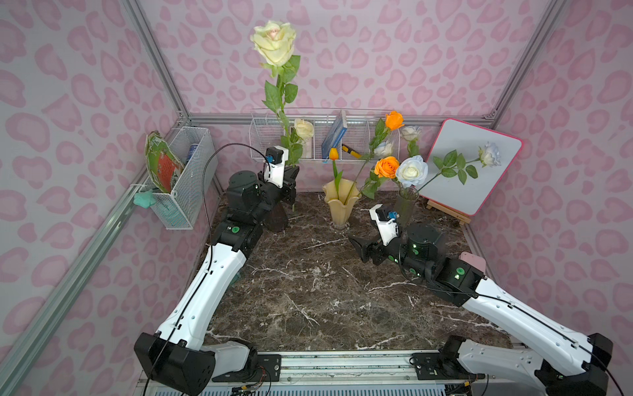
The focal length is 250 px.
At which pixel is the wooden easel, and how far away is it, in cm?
(463, 219), 107.3 cm
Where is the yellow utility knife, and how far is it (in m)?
(347, 148), 0.997 m
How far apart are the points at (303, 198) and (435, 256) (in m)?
0.814
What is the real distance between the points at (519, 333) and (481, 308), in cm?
6.8
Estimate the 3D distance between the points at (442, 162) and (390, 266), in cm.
42.9
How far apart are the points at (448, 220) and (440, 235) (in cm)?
71.3
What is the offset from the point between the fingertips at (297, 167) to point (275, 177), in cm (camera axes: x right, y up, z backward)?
-4.3, -3.9, 8.9
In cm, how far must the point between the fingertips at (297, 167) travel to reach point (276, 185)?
10.8
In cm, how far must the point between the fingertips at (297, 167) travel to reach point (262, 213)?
18.0
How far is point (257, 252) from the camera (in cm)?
101.3
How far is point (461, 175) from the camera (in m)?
0.822
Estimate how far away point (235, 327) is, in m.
0.831
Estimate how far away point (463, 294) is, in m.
0.462
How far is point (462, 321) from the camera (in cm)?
83.7
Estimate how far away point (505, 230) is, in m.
0.954
